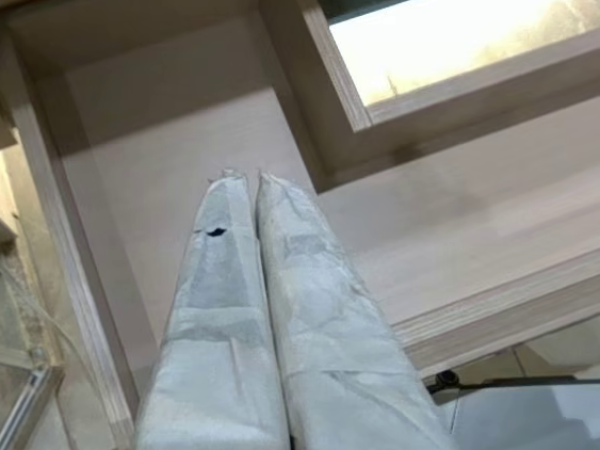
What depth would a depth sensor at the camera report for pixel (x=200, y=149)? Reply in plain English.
The camera sees pixel (x=200, y=149) at a depth of 0.685 m.

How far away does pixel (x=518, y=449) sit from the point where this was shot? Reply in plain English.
Measured from the camera, pixel (x=518, y=449) is 0.678 m away.

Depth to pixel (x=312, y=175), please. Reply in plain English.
The z-distance from the camera to pixel (x=312, y=175) is 0.698 m.

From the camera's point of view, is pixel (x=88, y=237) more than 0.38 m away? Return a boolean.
True

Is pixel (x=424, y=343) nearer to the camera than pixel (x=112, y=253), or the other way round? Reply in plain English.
Of pixel (x=112, y=253) and pixel (x=424, y=343), the one in front from the camera's view is pixel (x=424, y=343).

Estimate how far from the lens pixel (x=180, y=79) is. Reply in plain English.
The picture puts pixel (x=180, y=79) at a depth of 0.697 m.

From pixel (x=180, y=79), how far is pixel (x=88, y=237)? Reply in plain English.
As the crow flies, pixel (x=180, y=79) to pixel (x=88, y=237) is 0.190 m.

